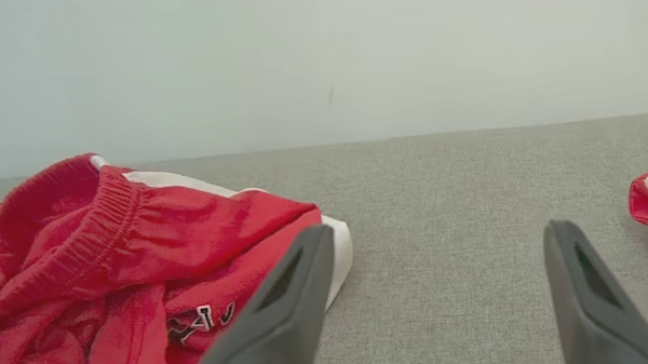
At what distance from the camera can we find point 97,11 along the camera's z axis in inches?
26.42

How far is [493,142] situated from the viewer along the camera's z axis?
0.432 m

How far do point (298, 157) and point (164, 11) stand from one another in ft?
0.900

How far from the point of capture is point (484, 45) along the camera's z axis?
58.1 cm

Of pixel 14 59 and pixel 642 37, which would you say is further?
pixel 14 59

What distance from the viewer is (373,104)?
0.642 m

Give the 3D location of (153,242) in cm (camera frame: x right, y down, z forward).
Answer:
(-7.8, 2.9, 27.5)

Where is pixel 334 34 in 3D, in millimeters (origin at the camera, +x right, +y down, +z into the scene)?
(14, -164, 618)

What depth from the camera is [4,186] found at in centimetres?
56.9

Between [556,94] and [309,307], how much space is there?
57.4 centimetres

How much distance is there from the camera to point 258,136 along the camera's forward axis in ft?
2.280

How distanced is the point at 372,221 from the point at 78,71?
0.496m

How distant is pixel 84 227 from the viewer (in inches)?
10.17

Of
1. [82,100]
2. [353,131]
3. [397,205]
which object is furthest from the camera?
[82,100]

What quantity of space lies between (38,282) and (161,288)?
4.8 centimetres

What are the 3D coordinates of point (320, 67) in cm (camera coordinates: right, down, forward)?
(-0.1, -13.1, 63.9)

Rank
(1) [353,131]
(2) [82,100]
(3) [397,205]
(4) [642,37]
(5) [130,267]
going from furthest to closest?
(2) [82,100]
(1) [353,131]
(4) [642,37]
(3) [397,205]
(5) [130,267]

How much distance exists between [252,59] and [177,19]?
0.087 metres

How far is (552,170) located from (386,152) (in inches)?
5.71

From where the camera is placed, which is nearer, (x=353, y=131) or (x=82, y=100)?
(x=353, y=131)

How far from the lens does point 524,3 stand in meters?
0.551

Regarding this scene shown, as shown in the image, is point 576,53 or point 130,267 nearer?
point 130,267

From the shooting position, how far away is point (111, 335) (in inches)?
10.25
